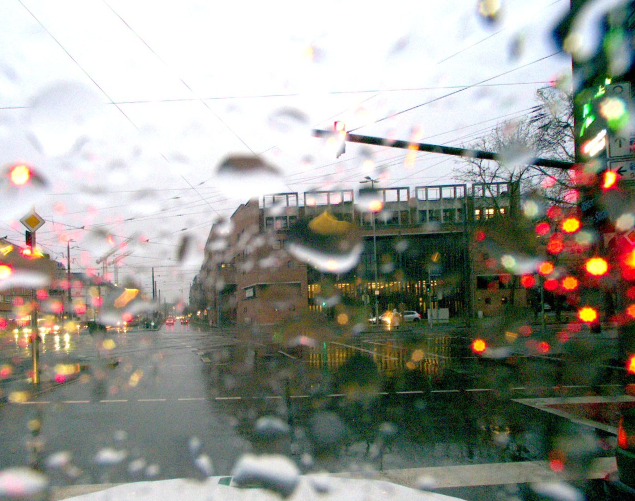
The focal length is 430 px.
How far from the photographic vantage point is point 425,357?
15261mm

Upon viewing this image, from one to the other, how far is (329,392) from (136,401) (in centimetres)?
357

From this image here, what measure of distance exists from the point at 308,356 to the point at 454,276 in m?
24.3

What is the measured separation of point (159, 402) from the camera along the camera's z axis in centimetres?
699

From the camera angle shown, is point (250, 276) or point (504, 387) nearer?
point (504, 387)

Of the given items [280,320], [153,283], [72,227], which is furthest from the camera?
[280,320]

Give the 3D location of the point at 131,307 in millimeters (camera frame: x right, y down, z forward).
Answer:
(-24275, 7158, 53304)

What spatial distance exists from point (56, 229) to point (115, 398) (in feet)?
16.5

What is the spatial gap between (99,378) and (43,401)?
3.03 meters

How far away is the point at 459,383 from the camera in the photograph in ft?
30.7

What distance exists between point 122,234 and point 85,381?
3.80 metres

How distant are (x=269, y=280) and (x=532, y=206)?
53.8 metres

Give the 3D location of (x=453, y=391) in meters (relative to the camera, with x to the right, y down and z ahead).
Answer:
(2.55, 2.67, 8.54)

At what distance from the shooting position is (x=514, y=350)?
18.1 meters

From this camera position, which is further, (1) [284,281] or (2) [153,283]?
(1) [284,281]

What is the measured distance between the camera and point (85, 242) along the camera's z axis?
10348 mm

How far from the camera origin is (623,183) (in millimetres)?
13938

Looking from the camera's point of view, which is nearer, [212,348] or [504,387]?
[504,387]

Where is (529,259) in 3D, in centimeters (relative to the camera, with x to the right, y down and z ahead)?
(646, 38, 1482)

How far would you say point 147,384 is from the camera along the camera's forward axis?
28.9ft

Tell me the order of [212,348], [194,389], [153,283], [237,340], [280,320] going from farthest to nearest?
1. [212,348]
2. [280,320]
3. [153,283]
4. [237,340]
5. [194,389]

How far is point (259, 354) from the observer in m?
66.2

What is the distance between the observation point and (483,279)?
81739mm
